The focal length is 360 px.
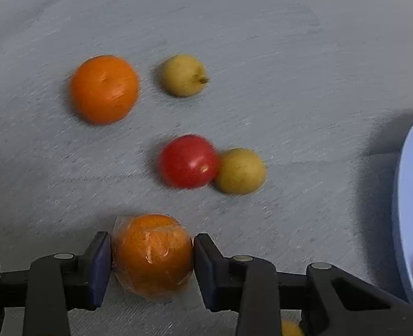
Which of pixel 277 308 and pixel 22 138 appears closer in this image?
pixel 277 308

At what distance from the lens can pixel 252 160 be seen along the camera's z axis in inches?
7.86

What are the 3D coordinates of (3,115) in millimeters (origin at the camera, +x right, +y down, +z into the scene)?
(-120, -31, 190)

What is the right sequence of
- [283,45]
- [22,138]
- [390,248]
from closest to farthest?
1. [22,138]
2. [390,248]
3. [283,45]

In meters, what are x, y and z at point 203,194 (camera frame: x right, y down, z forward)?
(-0.001, 0.015, 0.206)

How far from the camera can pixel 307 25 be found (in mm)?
279

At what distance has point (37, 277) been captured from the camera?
8.3 cm

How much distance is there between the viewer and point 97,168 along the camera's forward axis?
0.20m

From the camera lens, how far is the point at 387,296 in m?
0.08

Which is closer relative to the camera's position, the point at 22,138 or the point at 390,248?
the point at 22,138

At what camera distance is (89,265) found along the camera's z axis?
0.10m

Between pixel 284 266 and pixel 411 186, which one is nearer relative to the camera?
pixel 284 266

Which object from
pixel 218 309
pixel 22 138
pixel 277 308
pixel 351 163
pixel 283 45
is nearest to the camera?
pixel 277 308

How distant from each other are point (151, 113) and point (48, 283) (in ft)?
0.49

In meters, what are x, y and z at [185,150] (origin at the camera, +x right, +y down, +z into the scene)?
(-0.011, -0.009, 0.186)

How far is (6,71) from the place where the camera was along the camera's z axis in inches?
7.79

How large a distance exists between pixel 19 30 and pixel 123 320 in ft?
0.64

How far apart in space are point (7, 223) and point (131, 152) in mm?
82

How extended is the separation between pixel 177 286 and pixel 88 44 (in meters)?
0.17

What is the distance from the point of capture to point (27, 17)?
21.4 cm

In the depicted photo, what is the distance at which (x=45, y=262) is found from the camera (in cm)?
9.2

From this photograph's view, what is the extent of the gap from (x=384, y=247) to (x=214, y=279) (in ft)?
0.55

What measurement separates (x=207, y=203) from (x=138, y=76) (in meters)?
0.08
